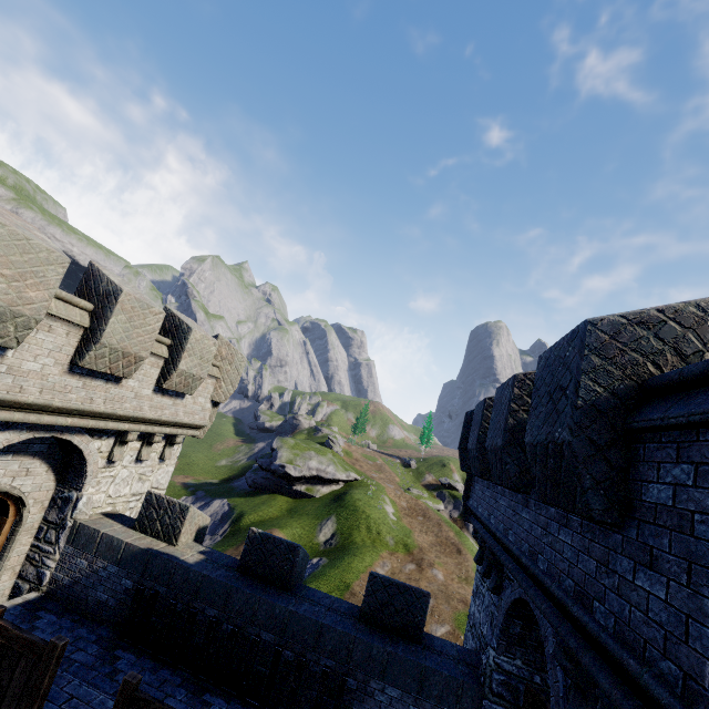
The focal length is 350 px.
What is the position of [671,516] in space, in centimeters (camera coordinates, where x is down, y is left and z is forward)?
(111, -217, 242)

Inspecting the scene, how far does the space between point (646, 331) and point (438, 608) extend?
3420cm

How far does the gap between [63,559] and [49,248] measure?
7.27 meters

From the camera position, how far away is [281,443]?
51.6 meters

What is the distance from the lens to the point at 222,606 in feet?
24.7

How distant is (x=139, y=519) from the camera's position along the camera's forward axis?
354 inches

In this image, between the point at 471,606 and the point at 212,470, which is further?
the point at 212,470

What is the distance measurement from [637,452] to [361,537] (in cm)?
4048

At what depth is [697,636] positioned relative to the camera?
203 cm

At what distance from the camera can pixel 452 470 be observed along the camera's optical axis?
69.1 m

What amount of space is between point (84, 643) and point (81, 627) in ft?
1.75

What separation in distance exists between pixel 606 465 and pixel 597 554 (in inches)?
34.0

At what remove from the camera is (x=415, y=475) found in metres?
67.4

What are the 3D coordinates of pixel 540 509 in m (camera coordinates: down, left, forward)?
(2.09, -2.51, 4.80)

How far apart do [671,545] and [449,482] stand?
6410 centimetres

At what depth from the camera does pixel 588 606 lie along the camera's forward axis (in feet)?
10.4

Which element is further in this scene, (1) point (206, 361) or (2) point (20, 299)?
(1) point (206, 361)

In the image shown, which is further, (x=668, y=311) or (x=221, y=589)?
(x=221, y=589)

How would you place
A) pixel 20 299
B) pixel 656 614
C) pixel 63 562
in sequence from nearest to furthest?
pixel 656 614
pixel 20 299
pixel 63 562

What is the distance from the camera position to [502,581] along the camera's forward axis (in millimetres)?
7242

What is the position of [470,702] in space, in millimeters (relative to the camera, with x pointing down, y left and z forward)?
(6315, -2098, 6426)

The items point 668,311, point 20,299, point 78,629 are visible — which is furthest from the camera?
point 78,629

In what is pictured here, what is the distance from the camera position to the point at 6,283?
5.55 metres
